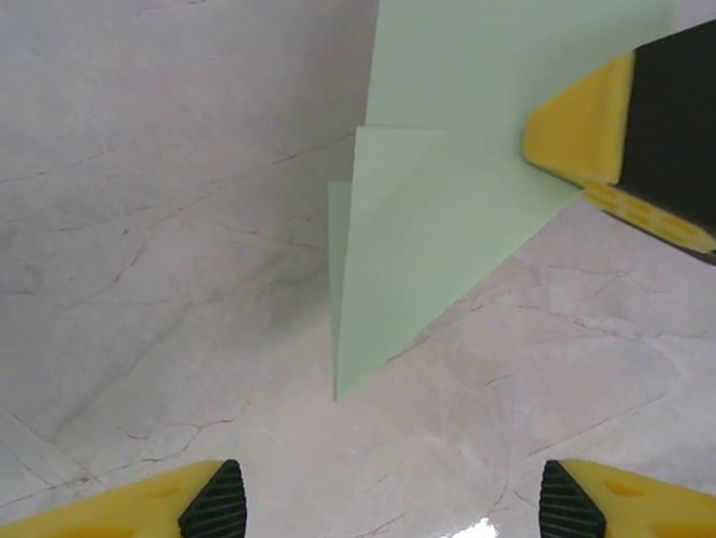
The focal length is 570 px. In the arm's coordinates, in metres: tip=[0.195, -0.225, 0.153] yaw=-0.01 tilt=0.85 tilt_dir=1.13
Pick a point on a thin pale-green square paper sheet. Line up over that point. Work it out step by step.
Thin pale-green square paper sheet: at (500, 13)
Spot straight below the gripper: (231, 466)
Gap right in the image ~ 0.056 m
Gap up in the image ~ 0.140 m
Image right, in the arm's axes = (cos(yaw), sin(yaw)) = (cos(-0.01), sin(-0.01)) = (1.000, -0.010)
Image up, in the arm's axes = (-sin(yaw), cos(yaw)) = (0.010, 1.000)
Move = gap right * image right + gap up * image up = 0.056 * (1.000, -0.010) + 0.140 * (0.010, 1.000) = (0.057, 0.139) m
New position = tip + move = (0.195, -0.225) + (0.057, 0.139) = (0.252, -0.086) m
Length of the move = sqrt(0.057**2 + 0.139**2) = 0.150 m
Lined up to begin with (within 0.02 m)? 0.150 >= 0.02, so no
